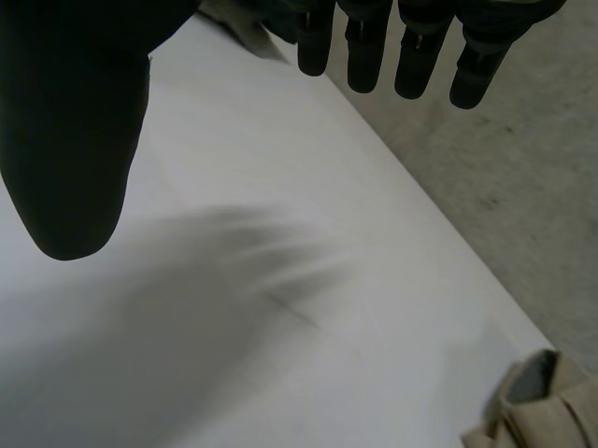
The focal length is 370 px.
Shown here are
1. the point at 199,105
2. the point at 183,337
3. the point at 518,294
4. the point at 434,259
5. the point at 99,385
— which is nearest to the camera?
the point at 99,385

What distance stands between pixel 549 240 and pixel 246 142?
511 millimetres

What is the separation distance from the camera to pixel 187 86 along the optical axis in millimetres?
334

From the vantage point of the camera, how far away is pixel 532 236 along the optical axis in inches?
22.98

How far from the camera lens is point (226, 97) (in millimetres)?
370

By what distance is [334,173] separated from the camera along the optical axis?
1.381 ft

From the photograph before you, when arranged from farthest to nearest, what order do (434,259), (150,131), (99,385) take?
(434,259), (150,131), (99,385)

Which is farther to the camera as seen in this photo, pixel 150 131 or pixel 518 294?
pixel 518 294

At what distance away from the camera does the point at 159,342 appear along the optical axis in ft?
0.542

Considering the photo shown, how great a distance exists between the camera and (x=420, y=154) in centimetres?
68.0

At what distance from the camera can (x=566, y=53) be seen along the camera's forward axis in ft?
1.781

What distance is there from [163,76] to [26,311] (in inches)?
9.60

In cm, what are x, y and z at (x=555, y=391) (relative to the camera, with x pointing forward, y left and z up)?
(33.0, -23.5, -15.5)

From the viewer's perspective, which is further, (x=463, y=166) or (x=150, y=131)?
(x=463, y=166)

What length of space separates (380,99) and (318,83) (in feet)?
0.435

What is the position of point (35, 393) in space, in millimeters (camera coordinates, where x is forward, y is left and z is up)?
(126, 90, -60)

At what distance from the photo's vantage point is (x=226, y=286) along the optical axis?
0.211 m

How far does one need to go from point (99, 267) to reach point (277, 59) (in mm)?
514

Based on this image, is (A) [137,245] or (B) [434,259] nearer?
(A) [137,245]

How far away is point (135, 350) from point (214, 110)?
238mm

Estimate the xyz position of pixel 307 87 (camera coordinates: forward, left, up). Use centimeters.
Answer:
(60.9, -2.0, 22.2)

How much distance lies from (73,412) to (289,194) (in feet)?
0.737

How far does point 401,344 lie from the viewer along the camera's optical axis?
284 mm
